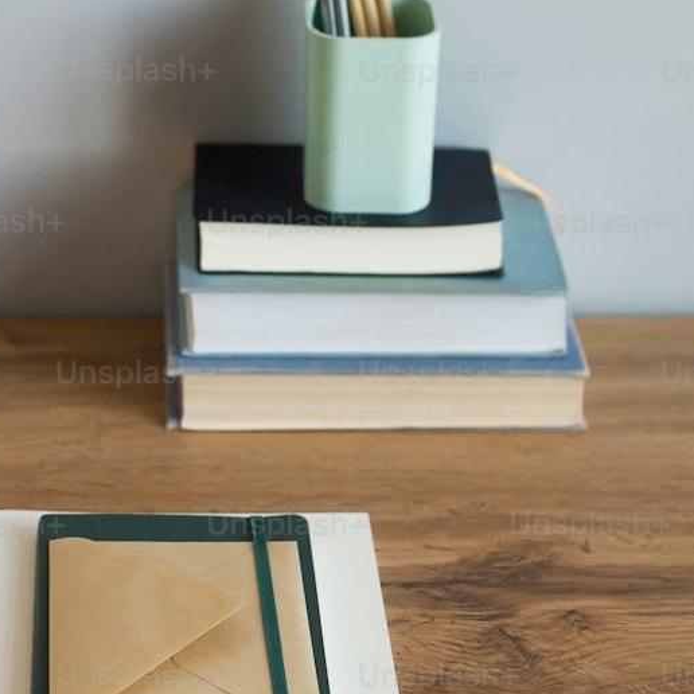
* **closer: the spot at pixel (482, 152) or the dark green notebook:** dark green notebook
* **the blue hardcover book at (370, 388) depth from viewpoint (metres):** 1.40
* **camera range to the black hardcover book at (338, 244) (metres):** 1.40
* **the spot at pixel (97, 499) depth (metres):** 1.36
* **the spot at pixel (186, 67) depth (metres):** 1.50
